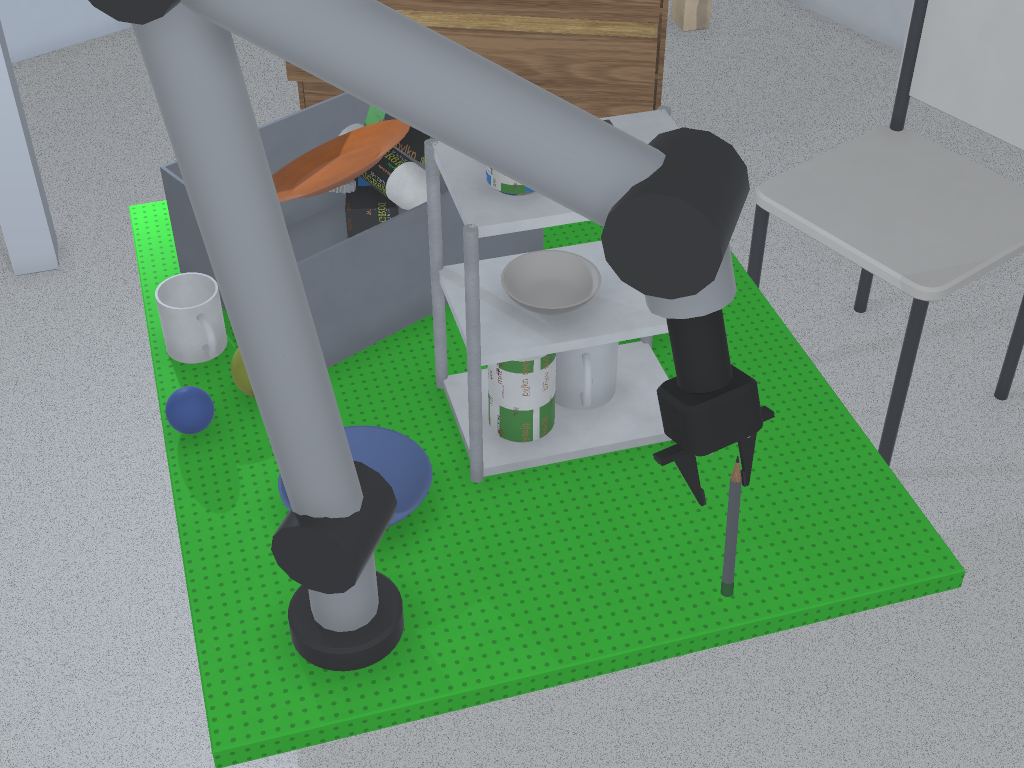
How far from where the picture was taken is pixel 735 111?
3.77 meters

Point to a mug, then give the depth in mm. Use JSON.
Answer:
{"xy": [194, 324], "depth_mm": 1699}

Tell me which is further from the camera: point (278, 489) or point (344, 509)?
point (278, 489)

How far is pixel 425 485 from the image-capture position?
152.7 centimetres

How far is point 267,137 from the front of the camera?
1.86 meters

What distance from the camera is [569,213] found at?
1.38m

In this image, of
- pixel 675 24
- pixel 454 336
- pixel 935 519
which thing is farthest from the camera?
pixel 675 24

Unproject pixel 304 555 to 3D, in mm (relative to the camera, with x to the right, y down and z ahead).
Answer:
(-193, 159, 1276)

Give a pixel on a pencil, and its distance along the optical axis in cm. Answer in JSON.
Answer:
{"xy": [731, 531], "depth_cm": 113.2}

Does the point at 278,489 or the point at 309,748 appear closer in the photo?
the point at 278,489

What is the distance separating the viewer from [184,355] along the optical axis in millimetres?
1729

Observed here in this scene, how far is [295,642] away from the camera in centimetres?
137.3

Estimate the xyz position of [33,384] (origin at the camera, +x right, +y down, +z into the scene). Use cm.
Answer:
(-100.6, 0.1, 288.7)

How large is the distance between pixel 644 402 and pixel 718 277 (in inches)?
26.21

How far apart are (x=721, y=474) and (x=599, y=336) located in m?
0.23

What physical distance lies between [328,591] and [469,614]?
0.18 m

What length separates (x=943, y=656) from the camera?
233.5cm

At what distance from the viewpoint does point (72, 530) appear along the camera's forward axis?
8.414 ft

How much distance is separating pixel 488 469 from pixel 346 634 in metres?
0.30
